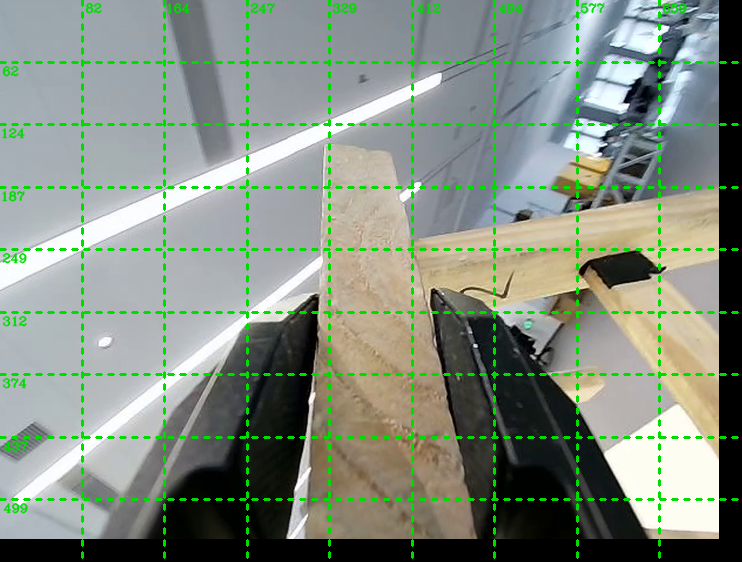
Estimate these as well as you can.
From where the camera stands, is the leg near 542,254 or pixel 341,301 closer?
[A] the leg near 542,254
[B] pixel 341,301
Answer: [B] pixel 341,301
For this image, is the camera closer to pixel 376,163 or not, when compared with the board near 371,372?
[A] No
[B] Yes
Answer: [A] No
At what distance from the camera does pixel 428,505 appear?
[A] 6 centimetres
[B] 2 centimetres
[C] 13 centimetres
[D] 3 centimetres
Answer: [A] 6 centimetres
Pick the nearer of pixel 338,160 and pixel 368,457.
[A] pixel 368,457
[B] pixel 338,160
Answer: [A] pixel 368,457
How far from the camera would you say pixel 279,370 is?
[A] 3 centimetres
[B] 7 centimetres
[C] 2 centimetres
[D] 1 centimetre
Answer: [B] 7 centimetres
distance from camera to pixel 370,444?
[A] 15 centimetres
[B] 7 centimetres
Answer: [B] 7 centimetres
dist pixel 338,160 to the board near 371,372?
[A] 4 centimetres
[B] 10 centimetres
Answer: [B] 10 centimetres
